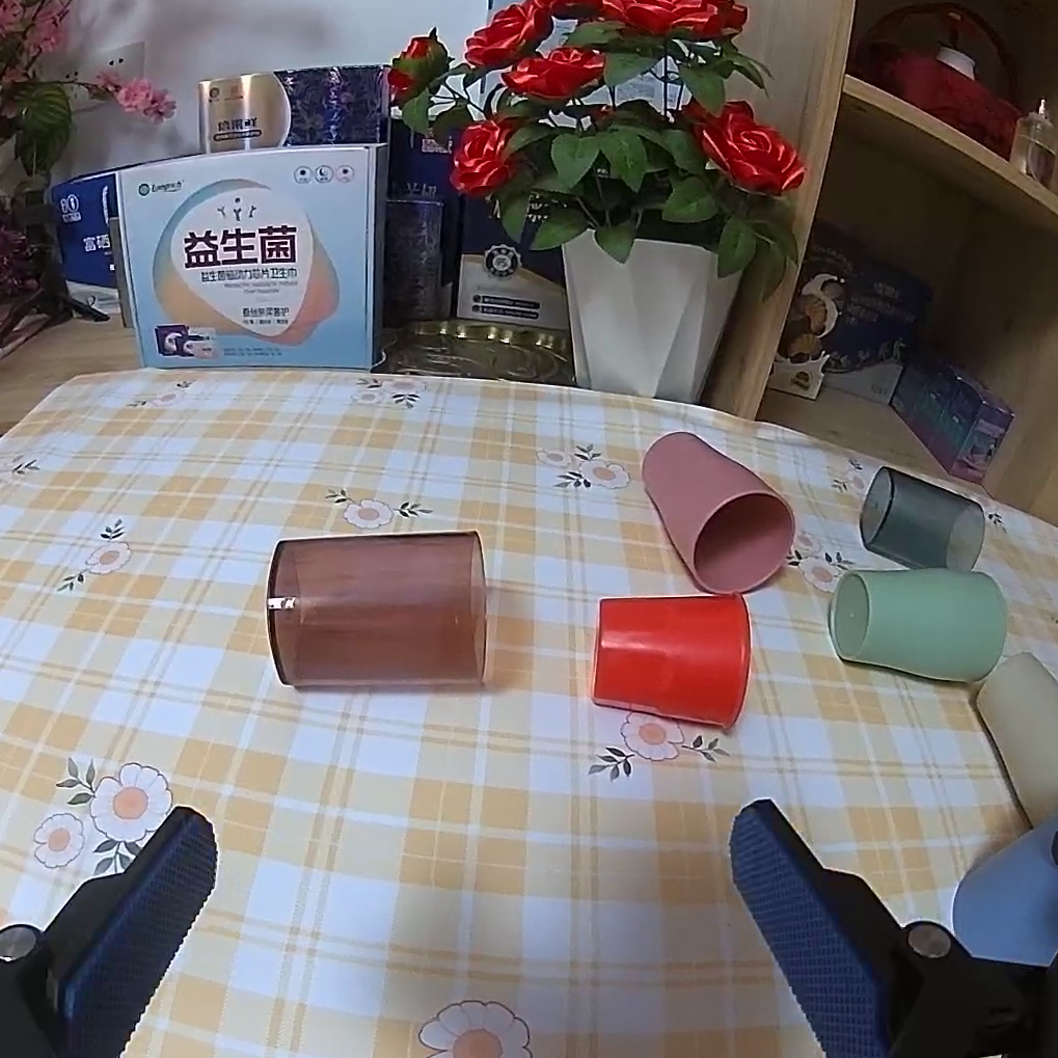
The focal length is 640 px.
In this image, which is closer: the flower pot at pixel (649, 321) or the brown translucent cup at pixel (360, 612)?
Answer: the brown translucent cup
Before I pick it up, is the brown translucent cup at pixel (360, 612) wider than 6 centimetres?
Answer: yep
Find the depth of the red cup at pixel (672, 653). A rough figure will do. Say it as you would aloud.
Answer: twenty-seven centimetres
